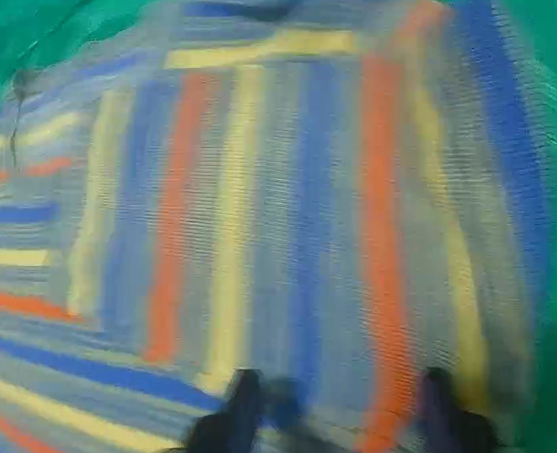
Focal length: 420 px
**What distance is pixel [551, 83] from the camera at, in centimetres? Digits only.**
11.0

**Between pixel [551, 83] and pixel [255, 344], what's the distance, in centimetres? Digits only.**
13.0

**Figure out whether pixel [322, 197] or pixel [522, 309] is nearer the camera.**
pixel [522, 309]

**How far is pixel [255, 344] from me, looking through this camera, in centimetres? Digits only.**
12.5

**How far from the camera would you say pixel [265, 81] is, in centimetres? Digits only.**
14.6

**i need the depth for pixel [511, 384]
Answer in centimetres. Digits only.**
9.3

